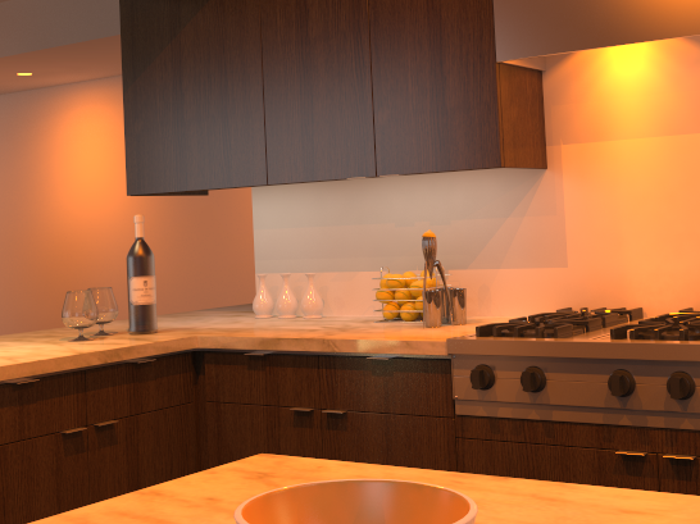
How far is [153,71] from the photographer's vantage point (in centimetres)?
403

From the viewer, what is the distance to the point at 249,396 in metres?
3.40

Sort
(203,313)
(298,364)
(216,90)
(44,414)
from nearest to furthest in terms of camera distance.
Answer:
1. (44,414)
2. (298,364)
3. (216,90)
4. (203,313)

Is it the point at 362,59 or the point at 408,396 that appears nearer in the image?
the point at 408,396

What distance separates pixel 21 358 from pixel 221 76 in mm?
1271

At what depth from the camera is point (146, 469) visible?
11.0 feet

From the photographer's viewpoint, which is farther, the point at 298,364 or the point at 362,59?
the point at 362,59

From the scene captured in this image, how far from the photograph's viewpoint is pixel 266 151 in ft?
12.3

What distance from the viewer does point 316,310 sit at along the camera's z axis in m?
3.89

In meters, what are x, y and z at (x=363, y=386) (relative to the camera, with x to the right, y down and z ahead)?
(0.04, 0.34, 3.16)

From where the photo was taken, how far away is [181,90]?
13.0 ft

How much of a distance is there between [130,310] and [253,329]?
1.30 ft

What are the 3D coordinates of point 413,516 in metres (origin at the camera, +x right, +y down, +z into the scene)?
(0.04, 0.16, 0.71)

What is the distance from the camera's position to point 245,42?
3784 millimetres

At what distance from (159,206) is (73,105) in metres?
1.36

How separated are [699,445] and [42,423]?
1.65m

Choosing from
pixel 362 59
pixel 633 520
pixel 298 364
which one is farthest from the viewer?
pixel 362 59

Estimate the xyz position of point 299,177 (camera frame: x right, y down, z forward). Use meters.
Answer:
(-0.16, -0.28, 3.68)

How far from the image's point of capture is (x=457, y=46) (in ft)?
10.9

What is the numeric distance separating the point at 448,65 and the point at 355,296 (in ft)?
3.17

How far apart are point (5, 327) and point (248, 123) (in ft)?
24.2

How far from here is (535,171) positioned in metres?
3.53

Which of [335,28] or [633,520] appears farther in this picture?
[335,28]
